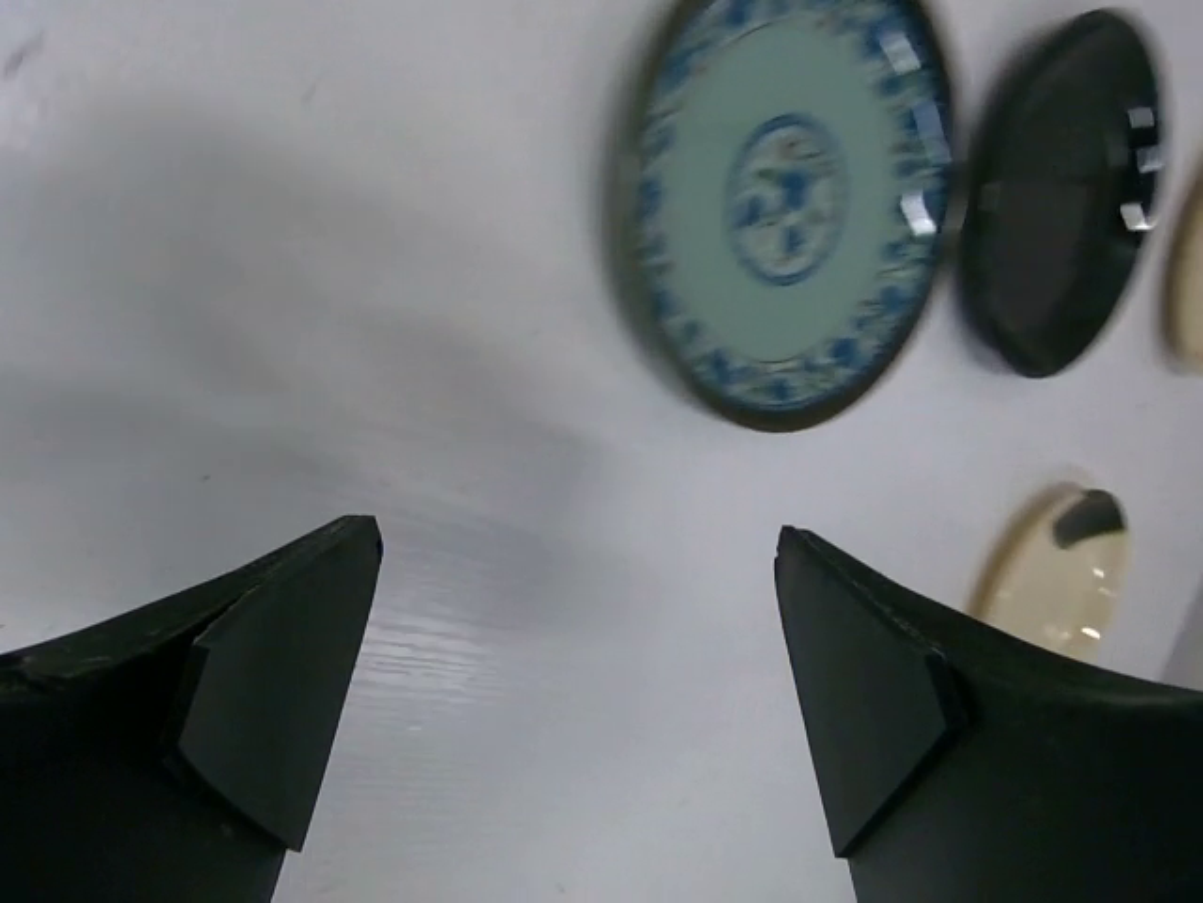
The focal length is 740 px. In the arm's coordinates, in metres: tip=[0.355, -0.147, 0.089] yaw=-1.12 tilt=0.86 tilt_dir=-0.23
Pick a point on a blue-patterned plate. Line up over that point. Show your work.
Blue-patterned plate: pixel (786, 202)
Spot straight below the gripper: (436, 470)
Gap right in the picture ≈ 0.122 m
Gap up in the picture ≈ 0.076 m
Picture right, in the arm's axes = (cos(yaw), sin(yaw)) = (cos(-1.12), sin(-1.12)) = (0.436, -0.900)
Picture up, in the arm's axes = (-sin(yaw), cos(yaw)) = (0.900, 0.436)
Move = gap right · picture right + gap up · picture up = 0.122 · (0.436, -0.900) + 0.076 · (0.900, 0.436) = (0.122, -0.077) m
Goal = tip + move = (0.355, -0.147) + (0.122, -0.077) = (0.477, -0.224) m
Length of the move = √(0.122² + (-0.077)²) = 0.144 m
Already lined up (within 0.02 m)? 0.144 ≥ 0.02, so no
